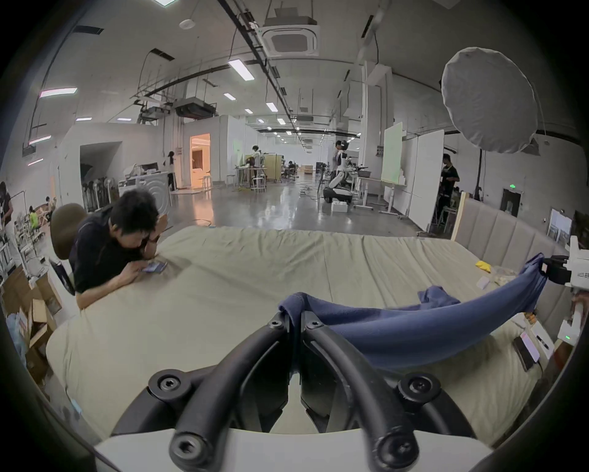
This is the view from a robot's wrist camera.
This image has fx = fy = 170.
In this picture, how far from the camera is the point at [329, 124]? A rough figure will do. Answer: 626 centimeters
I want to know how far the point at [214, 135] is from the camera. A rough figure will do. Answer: 570 centimeters
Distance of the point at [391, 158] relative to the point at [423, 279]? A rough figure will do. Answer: 394 centimeters
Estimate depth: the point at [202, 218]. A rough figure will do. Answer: 299 centimeters
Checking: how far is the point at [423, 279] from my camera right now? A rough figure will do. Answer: 58 centimeters
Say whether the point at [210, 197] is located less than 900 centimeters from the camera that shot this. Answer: yes
